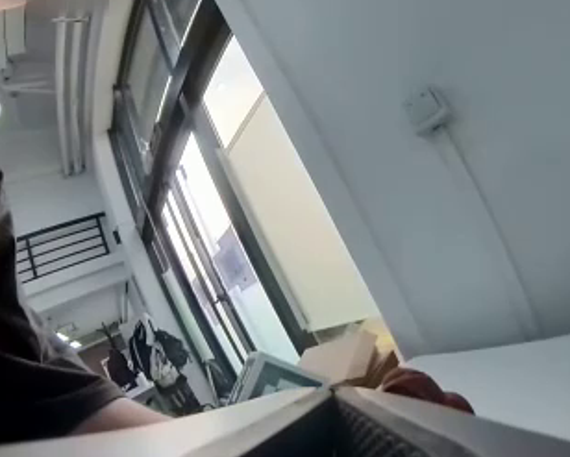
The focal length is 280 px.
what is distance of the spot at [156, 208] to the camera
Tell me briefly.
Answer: Seen from the camera, the spot at [156, 208] lies at a depth of 2901 mm.
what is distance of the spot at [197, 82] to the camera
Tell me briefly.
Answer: Seen from the camera, the spot at [197, 82] lies at a depth of 1713 mm.
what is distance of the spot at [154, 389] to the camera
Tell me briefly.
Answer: Seen from the camera, the spot at [154, 389] lies at a depth of 2906 mm.
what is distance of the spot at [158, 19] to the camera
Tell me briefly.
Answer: Seen from the camera, the spot at [158, 19] lies at a depth of 1963 mm.
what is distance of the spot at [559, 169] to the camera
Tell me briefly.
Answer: Seen from the camera, the spot at [559, 169] lies at a depth of 349 mm.
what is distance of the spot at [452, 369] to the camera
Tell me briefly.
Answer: Seen from the camera, the spot at [452, 369] lies at a depth of 457 mm.
